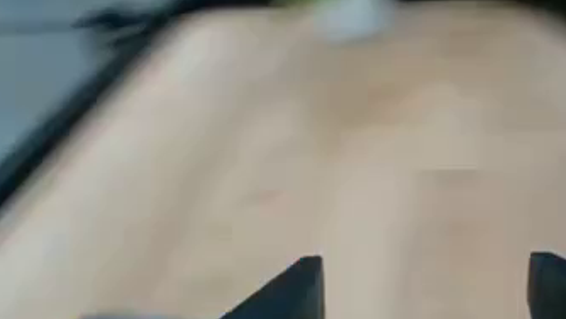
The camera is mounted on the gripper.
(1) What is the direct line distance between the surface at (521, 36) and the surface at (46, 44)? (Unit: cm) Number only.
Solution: 285.4
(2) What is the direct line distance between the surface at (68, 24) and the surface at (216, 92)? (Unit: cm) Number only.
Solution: 286.2
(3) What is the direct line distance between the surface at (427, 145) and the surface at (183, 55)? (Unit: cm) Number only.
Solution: 29.7
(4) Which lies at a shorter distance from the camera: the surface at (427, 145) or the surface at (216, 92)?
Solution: surface at (427, 145)
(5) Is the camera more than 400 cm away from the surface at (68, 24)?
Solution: No
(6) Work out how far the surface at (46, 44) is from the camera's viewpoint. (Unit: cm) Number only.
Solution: 294.9
